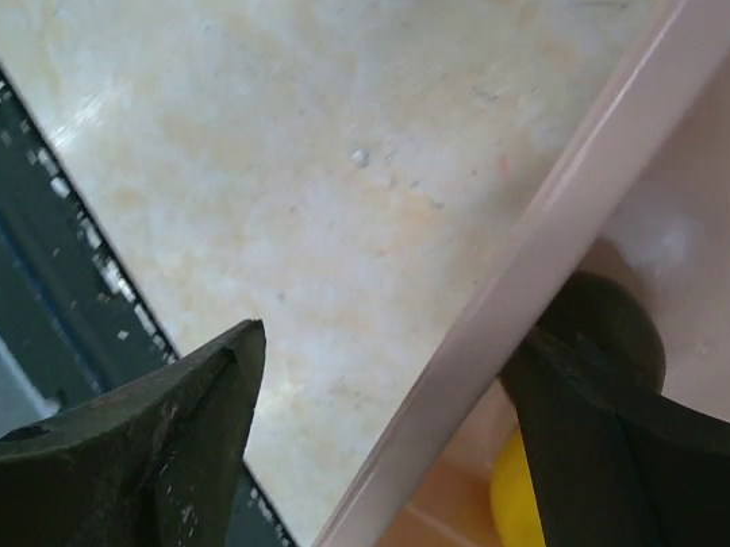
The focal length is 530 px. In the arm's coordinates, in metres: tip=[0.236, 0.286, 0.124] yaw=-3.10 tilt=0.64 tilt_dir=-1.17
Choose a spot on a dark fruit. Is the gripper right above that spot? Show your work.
Dark fruit: pixel (607, 316)
Going straight down, the gripper lands at: (451, 230)
Offset right in the image ≈ 0.070 m
Offset up in the image ≈ -0.023 m
Image right, in the arm's axes = (cos(yaw), sin(yaw)) = (cos(-3.10), sin(-3.10)) = (-0.999, -0.042)
Image up, in the arm's axes = (-sin(yaw), cos(yaw)) = (0.042, -0.999)
Move = offset right × image right + offset up × image up = 0.070 × (-0.999, -0.042) + (-0.023) × (0.042, -0.999) = (-0.071, 0.020) m
New position = tip + move = (0.236, 0.286) + (-0.071, 0.020) = (0.165, 0.306) m
Distance to move = √((-0.071)² + 0.020²) = 0.074 m
Lined up (within 0.02 m)? 0.074 ≥ 0.02, so no
